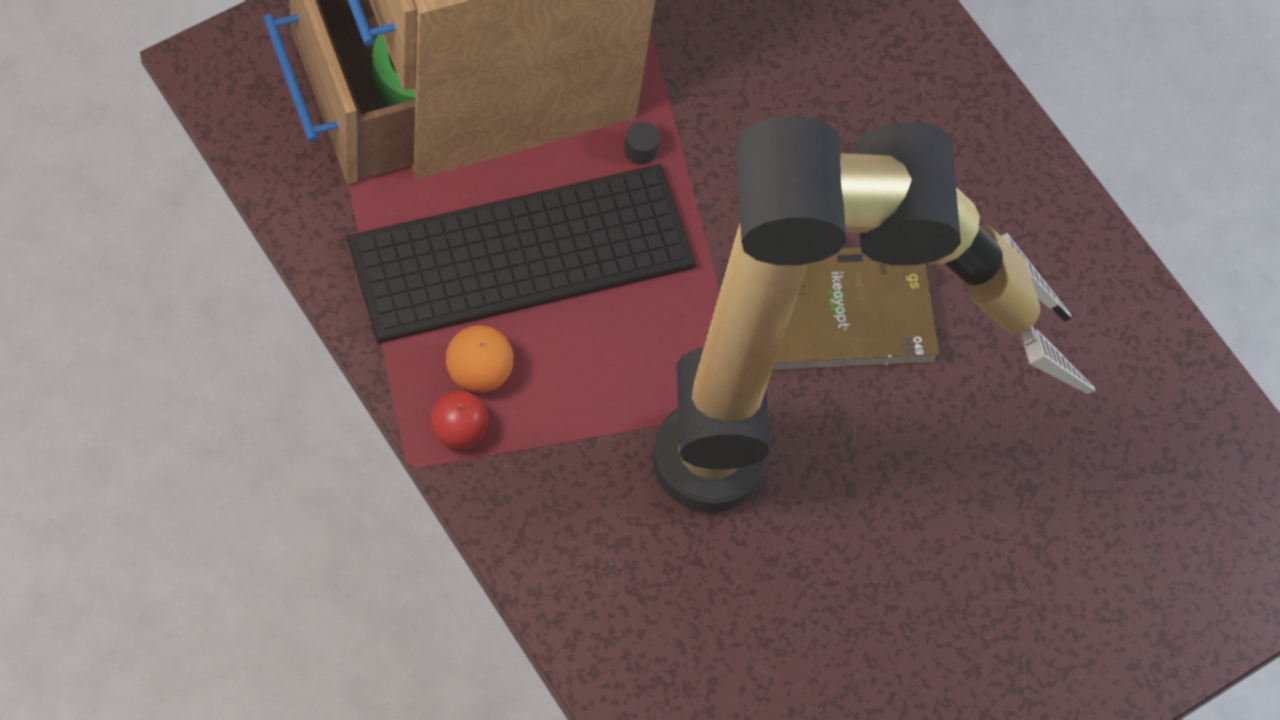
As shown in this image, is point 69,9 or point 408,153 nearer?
point 408,153

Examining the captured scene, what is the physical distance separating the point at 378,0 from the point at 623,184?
355mm

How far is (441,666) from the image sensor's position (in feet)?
12.32

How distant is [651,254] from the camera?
10.064 ft

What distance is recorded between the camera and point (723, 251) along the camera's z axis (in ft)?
10.16

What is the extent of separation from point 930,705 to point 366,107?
0.90 m

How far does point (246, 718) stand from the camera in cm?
370.3

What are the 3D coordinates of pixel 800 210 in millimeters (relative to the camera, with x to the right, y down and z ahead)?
(136, -127, 2386)

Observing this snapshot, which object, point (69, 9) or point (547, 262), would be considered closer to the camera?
point (547, 262)

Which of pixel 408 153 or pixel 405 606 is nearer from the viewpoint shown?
pixel 408 153

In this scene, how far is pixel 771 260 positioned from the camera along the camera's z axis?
245.4cm

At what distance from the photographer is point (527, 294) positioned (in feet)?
9.95

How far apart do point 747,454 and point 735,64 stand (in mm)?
558

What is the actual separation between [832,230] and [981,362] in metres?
0.70

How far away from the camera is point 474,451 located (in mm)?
2969

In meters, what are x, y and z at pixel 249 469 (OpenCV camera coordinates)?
(-0.535, 0.150, 3.852)

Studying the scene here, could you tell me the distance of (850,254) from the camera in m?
3.08
